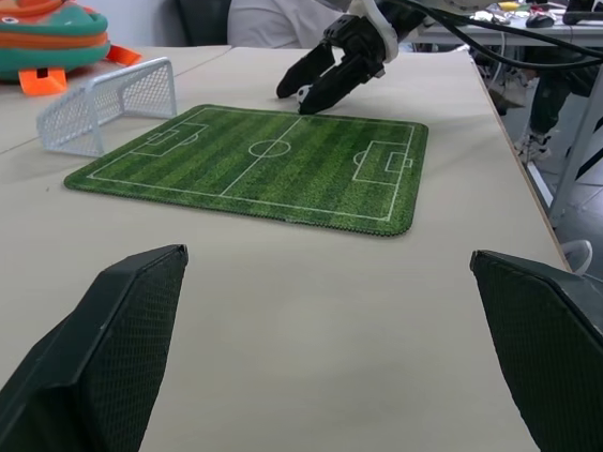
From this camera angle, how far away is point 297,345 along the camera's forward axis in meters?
0.164

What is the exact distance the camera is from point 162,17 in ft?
3.325

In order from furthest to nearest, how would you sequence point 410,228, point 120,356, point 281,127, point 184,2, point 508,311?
point 184,2
point 281,127
point 410,228
point 508,311
point 120,356

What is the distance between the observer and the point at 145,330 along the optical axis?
0.075m

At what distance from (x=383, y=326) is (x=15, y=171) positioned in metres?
0.297

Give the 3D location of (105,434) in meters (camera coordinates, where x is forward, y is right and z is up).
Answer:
(0.061, -0.029, -0.031)

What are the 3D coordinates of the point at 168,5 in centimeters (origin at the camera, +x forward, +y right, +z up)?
(102.5, -32.2, 53.5)

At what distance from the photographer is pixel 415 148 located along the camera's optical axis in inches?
13.34

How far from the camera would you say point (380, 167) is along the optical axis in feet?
1.010

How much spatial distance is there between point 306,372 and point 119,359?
9.9cm

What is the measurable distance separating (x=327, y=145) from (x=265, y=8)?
932 millimetres

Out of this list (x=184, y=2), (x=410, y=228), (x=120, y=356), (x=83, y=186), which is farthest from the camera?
(x=184, y=2)

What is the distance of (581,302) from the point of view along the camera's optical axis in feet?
0.220

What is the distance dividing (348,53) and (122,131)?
0.729ft

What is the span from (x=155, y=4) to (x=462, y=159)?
3.052 feet

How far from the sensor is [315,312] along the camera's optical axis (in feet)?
0.591

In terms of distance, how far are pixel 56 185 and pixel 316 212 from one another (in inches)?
7.26

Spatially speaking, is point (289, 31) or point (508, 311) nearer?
point (508, 311)

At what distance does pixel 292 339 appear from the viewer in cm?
16.6

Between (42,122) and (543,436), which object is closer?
(543,436)

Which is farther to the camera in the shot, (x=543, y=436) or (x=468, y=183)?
(x=468, y=183)

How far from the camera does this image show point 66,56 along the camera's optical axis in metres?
0.522

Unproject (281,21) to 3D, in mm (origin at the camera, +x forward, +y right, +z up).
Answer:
(1110, -53, 535)
